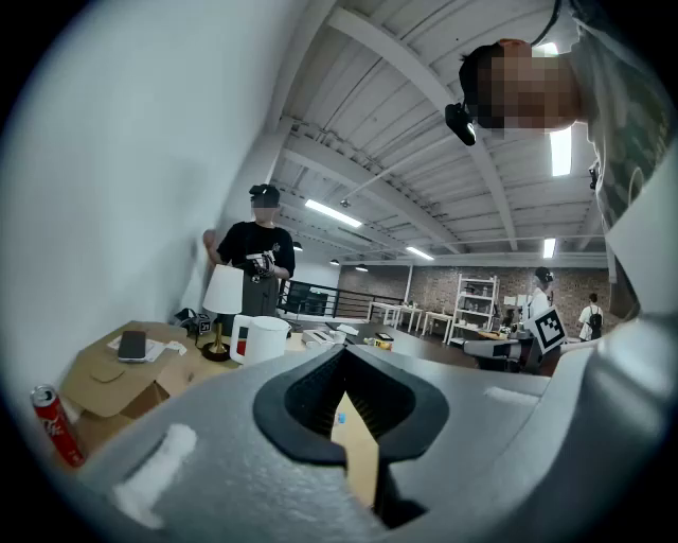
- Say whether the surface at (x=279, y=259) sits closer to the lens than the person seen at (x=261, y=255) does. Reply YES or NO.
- NO
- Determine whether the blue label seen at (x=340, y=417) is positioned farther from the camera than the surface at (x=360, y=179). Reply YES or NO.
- NO
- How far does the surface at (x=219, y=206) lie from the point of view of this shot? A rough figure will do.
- roughly 1.0 m
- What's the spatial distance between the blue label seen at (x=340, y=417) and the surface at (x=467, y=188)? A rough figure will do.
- roughly 3.3 m
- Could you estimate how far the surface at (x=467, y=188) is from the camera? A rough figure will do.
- roughly 2.1 m
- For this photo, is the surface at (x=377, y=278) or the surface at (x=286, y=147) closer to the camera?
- the surface at (x=286, y=147)
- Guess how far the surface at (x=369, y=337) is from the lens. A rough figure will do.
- roughly 1.3 m
